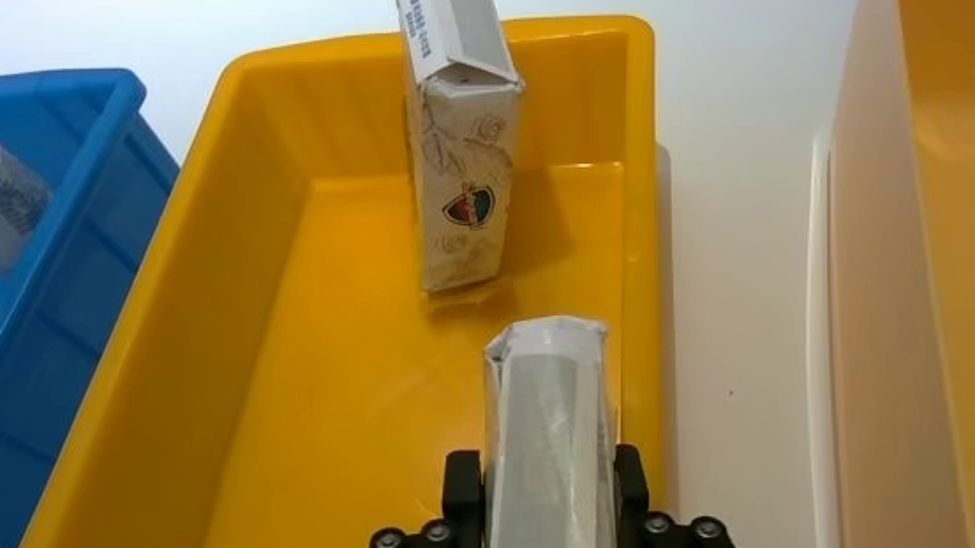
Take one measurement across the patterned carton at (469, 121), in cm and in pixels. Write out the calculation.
Real size: about 3.4 cm
Edges: (410, 127), (515, 117)
Size in pixels = sqrt((515 - 410)^2 + (127 - 117)^2) = 105 px
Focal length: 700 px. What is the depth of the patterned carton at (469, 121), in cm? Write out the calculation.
Distance from the camera = focal length * real size / size in pixels = 700 * 3.4 / 105 = 22.7 cm
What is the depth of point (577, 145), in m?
0.31
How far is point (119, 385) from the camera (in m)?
0.23
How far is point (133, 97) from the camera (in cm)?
29.2
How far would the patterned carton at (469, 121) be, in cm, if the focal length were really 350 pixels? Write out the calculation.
Distance from the camera = focal length * real size / size in pixels = 350 * 3.4 / 105 = 11.3 cm
